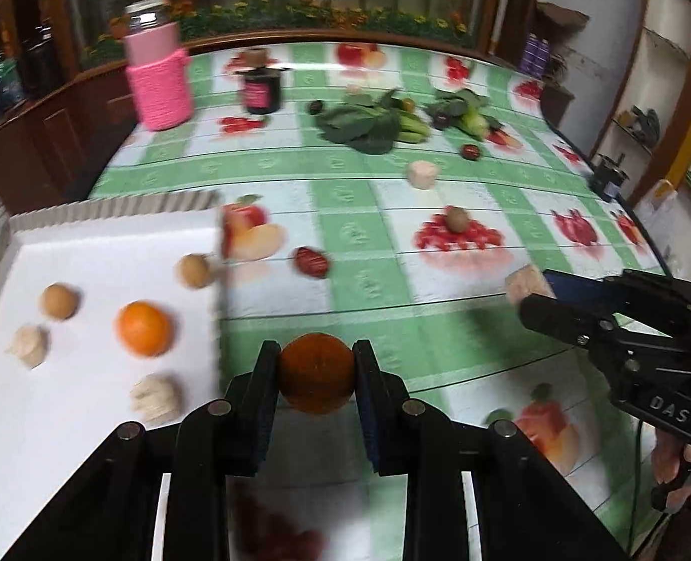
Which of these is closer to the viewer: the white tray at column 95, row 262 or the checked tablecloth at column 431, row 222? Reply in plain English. I'd say the white tray.
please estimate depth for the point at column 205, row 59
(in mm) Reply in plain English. About 384 mm from the camera.
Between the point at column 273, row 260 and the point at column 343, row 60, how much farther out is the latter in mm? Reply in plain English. I'd say 213 mm.
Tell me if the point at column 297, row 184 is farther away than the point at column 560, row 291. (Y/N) Y
